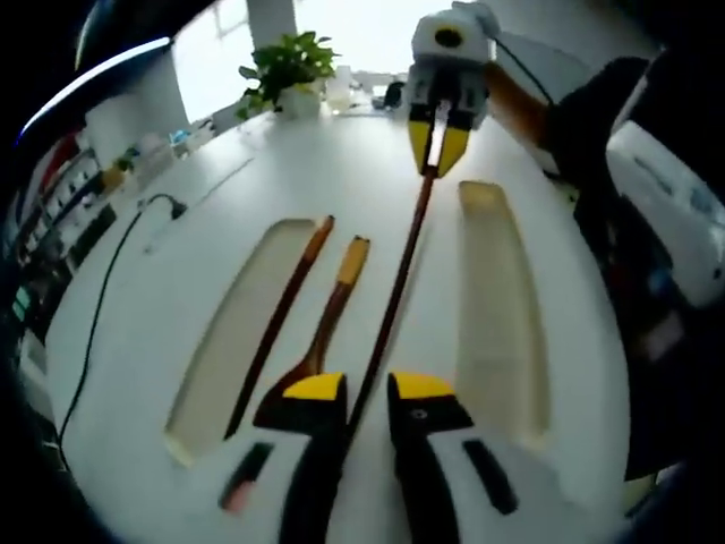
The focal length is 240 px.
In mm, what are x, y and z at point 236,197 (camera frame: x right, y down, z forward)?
(-206, -111, 313)

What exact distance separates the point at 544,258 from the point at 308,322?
21.2 cm

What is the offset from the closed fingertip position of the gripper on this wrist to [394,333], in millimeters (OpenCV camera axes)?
(19, -9, 25)

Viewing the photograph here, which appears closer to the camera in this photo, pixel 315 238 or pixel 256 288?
pixel 256 288

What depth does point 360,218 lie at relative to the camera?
0.24m

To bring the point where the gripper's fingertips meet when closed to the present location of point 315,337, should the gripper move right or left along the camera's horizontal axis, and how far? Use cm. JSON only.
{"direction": "left", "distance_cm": 3.2}

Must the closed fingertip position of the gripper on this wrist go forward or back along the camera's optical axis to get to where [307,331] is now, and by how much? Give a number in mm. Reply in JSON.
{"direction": "forward", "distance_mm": 31}

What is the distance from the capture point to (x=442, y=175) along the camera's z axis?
6.95 inches

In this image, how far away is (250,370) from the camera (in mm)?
135

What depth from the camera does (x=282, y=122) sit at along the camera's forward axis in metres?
0.70

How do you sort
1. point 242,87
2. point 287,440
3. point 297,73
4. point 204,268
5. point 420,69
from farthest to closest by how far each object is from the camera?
1. point 242,87
2. point 297,73
3. point 204,268
4. point 420,69
5. point 287,440

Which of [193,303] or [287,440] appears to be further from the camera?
[193,303]

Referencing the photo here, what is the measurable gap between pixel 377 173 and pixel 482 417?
296mm

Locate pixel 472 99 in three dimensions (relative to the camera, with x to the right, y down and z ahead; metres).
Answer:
(0.097, -0.160, 0.165)

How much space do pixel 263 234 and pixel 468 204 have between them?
0.22m

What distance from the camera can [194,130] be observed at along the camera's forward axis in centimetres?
220.8

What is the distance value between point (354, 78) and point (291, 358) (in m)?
1.73

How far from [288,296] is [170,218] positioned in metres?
0.36

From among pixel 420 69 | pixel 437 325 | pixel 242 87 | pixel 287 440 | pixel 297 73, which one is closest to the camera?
pixel 287 440

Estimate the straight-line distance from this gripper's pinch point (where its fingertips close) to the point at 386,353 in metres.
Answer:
0.02

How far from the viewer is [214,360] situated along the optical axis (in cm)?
14.0

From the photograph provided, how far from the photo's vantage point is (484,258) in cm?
18.5

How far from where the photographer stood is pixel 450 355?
13.5 cm

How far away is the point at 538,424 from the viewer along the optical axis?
0.303 feet

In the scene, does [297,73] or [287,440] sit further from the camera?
[297,73]

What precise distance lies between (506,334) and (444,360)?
0.160ft

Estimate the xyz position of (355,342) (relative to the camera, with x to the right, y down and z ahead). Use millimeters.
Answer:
(-9, 47, 147)
